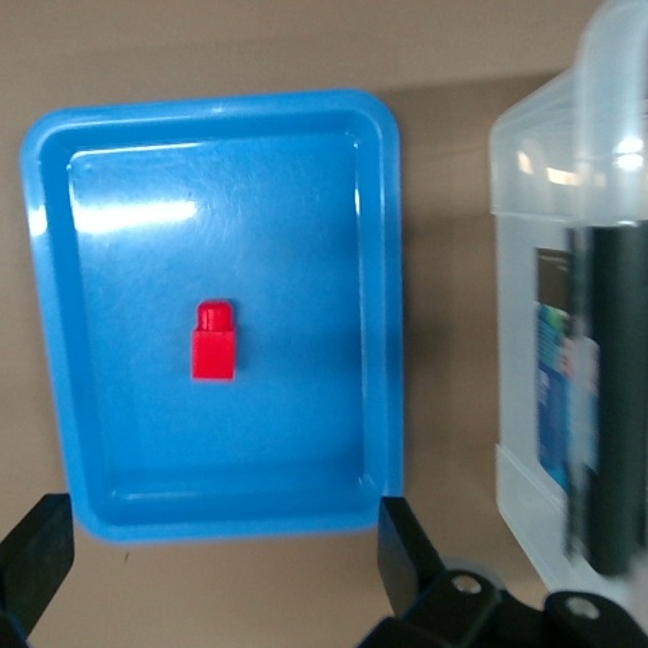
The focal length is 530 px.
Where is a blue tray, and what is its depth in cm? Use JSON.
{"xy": [255, 203], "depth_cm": 39.6}
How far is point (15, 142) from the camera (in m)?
0.39
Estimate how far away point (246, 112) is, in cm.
36.0
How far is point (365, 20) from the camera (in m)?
0.37
